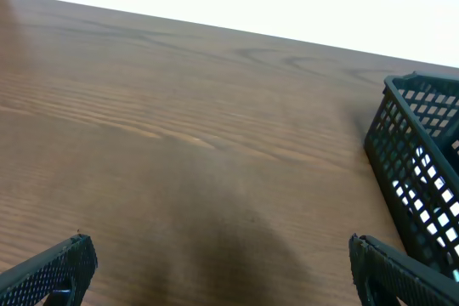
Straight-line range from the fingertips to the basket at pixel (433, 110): 35.5 centimeters.
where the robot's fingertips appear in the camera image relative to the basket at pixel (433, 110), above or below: Below.
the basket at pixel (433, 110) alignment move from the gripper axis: Right by 25.6 centimeters / down by 2.5 centimeters.
